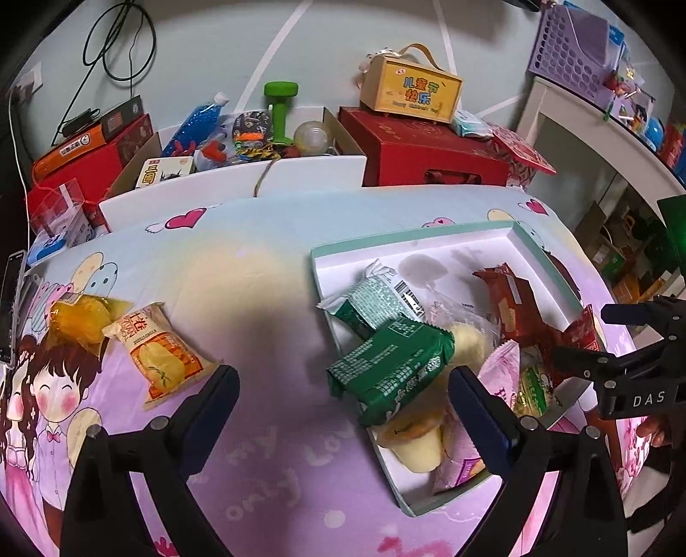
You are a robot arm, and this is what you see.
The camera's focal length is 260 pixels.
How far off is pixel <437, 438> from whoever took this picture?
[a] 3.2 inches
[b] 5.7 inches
[b] 5.7 inches
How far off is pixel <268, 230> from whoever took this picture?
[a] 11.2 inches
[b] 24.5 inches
[a] 11.2 inches
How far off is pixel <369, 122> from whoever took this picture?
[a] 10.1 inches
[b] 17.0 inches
[b] 17.0 inches
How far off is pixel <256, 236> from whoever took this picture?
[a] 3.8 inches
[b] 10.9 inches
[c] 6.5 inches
[b] 10.9 inches
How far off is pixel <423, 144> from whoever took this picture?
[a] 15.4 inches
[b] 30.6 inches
[a] 15.4 inches
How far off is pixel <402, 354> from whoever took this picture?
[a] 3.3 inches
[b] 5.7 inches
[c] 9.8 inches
[b] 5.7 inches
